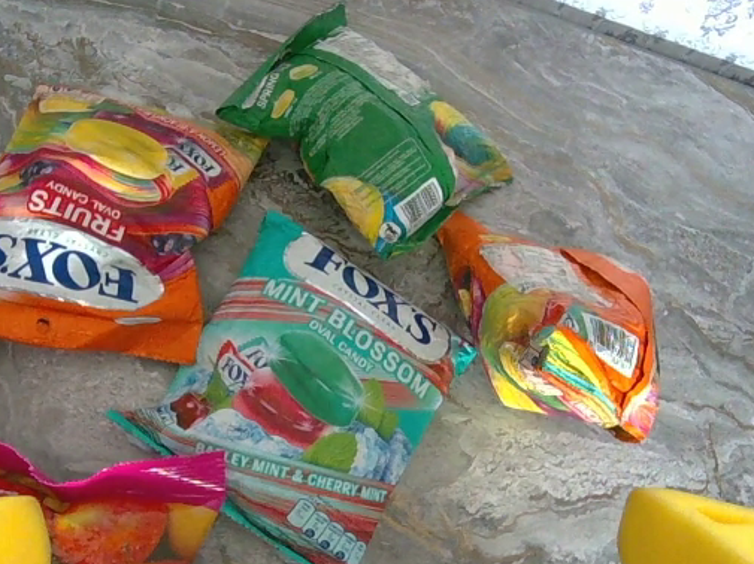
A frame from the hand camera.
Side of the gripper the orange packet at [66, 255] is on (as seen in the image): left
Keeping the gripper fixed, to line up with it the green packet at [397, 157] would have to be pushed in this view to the left.
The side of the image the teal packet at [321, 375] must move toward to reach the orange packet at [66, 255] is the left.
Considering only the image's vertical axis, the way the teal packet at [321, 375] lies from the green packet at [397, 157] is down.
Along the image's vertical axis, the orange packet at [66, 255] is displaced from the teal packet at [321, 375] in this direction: up.
